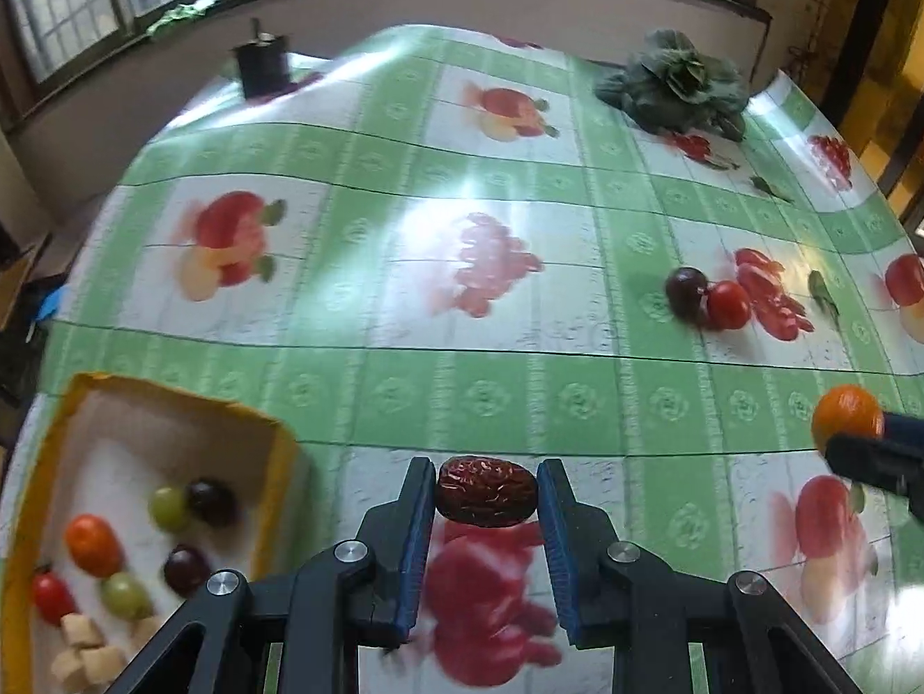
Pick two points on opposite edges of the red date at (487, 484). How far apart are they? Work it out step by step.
Actual size ≈ 2.0 cm
Edge pixels: (483, 527), (490, 457)
Size in pixels = √((490 − 483)² + (527 − 457)²) = 70 px
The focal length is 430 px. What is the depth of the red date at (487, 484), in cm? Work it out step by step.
Distance from the camera = focal length × actual size / size in pixels = 430 × 2.0 / 70 = 12.3 cm
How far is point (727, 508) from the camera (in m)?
0.193
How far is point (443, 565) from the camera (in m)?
0.181
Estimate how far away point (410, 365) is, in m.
0.234
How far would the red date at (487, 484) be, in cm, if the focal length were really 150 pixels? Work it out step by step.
Distance from the camera = focal length × actual size / size in pixels = 150 × 2.0 / 70 = 4.3 cm
